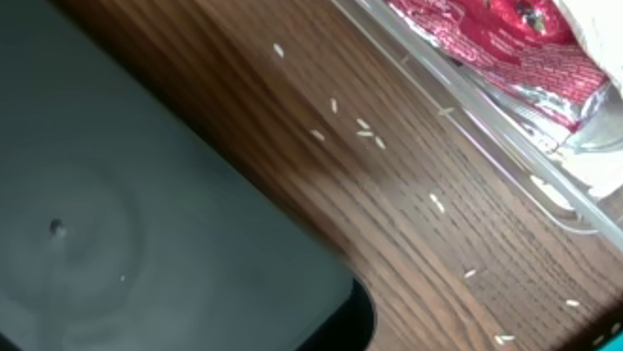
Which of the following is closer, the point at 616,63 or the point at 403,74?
the point at 616,63

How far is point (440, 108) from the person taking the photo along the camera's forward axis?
0.272 meters

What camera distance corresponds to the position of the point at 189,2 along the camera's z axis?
27.3 cm

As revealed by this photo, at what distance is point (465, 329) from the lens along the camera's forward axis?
29.2 cm

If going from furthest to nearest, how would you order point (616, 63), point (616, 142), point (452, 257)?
1. point (452, 257)
2. point (616, 142)
3. point (616, 63)

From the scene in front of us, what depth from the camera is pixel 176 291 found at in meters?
0.298

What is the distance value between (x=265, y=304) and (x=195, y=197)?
0.202 ft

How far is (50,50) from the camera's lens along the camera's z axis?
0.280m

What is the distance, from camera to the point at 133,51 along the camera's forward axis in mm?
280

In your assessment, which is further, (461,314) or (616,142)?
(461,314)

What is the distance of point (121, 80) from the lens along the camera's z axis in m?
0.280

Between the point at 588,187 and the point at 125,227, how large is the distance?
0.213m

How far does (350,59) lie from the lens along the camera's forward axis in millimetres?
272

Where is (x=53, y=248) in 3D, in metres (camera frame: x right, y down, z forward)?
(-0.124, 0.035, 0.299)

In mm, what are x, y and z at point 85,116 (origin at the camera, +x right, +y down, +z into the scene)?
(-103, -27, 285)

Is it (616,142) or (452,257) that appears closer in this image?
(616,142)

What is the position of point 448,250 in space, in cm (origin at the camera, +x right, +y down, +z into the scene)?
(6.4, 3.5, 28.5)

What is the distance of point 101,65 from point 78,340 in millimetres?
136

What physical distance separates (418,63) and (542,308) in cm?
13.1

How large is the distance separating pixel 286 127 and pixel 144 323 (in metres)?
0.120

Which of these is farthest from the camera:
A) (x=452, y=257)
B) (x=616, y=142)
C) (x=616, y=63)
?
(x=452, y=257)

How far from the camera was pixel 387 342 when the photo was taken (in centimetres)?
29.7

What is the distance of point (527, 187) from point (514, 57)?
0.067 metres
